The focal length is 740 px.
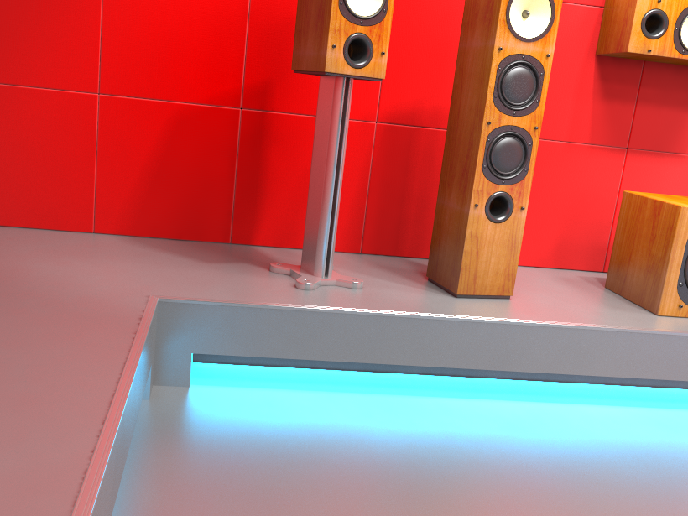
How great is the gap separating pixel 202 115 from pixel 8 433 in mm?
1689

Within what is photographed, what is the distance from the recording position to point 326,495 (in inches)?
62.3

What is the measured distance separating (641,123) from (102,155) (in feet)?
6.69

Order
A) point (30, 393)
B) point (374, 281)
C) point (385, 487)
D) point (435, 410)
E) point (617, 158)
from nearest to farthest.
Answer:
1. point (30, 393)
2. point (385, 487)
3. point (435, 410)
4. point (374, 281)
5. point (617, 158)

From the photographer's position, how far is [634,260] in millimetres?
2586

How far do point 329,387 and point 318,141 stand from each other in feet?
2.48

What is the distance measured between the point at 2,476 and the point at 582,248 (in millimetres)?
2457

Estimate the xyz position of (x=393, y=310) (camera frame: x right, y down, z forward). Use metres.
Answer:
(0.14, 0.15, 2.14)

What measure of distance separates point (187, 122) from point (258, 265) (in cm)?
60

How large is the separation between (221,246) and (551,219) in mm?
1294

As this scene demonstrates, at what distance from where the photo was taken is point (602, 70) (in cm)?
286

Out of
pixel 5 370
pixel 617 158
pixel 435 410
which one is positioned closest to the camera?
pixel 5 370

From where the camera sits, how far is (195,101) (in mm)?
2648

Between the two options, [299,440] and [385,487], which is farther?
[299,440]

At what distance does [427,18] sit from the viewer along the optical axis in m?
2.71

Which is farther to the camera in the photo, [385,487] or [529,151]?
[529,151]

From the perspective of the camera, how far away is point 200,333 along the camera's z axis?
203 cm

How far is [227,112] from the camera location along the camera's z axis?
267cm

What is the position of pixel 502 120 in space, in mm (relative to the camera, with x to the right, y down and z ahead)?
(479, -415, 2267)

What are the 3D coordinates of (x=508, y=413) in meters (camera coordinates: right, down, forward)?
(0.47, 0.44, 2.14)

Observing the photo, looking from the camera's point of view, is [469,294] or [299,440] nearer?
[299,440]

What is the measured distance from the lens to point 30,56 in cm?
253

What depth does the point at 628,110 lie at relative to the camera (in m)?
2.91
